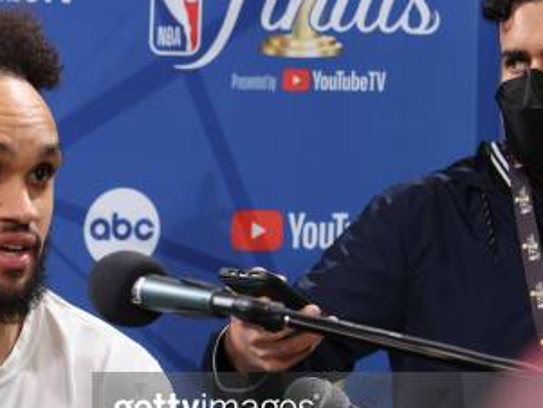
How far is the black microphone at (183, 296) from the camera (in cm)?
452.9
